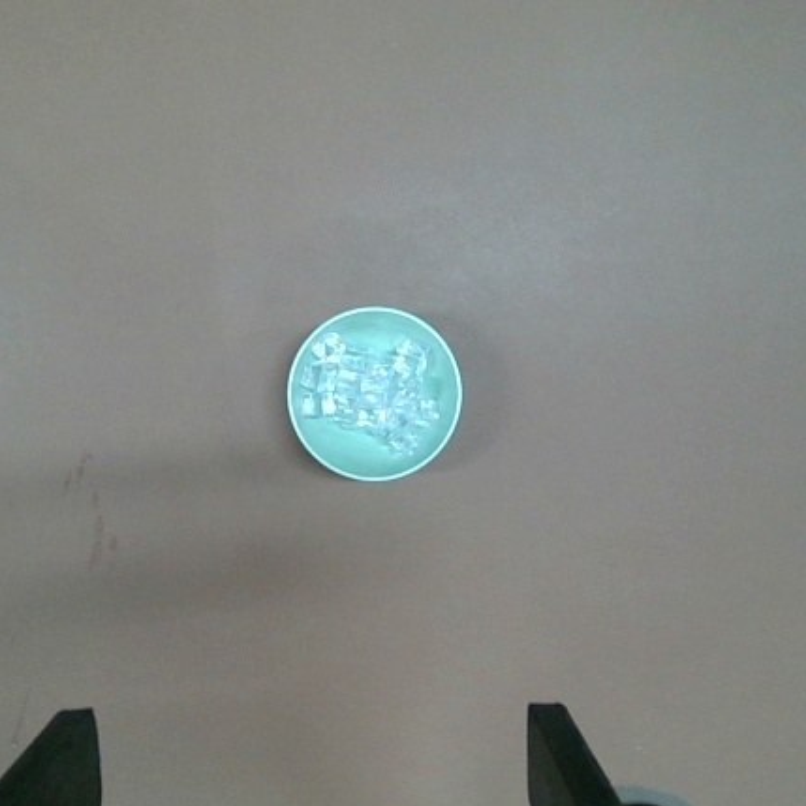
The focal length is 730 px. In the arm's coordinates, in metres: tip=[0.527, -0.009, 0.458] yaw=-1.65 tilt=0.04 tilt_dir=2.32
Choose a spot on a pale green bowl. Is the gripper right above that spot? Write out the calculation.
Pale green bowl: at (350, 451)
Where the gripper would land: (356, 450)
Offset right in the picture ≈ -0.006 m
Offset up in the picture ≈ -0.001 m
Picture right, in the arm's axes = (cos(yaw), sin(yaw)) = (cos(-1.65), sin(-1.65)) = (-0.079, -0.997)
Picture up, in the arm's axes = (-sin(yaw), cos(yaw)) = (0.997, -0.079)
Move = offset right × picture right + offset up × picture up = -0.006 × (-0.079, -0.997) + (-0.001) × (0.997, -0.079) = (-0.001, 0.006) m
New position = tip + move = (0.527, -0.009) + (-0.001, 0.006) = (0.526, -0.003) m
Distance to move = √((-0.001)² + 0.006²) = 0.006 m
Lined up (within 0.02 m)? 0.006 < 0.02, so yes
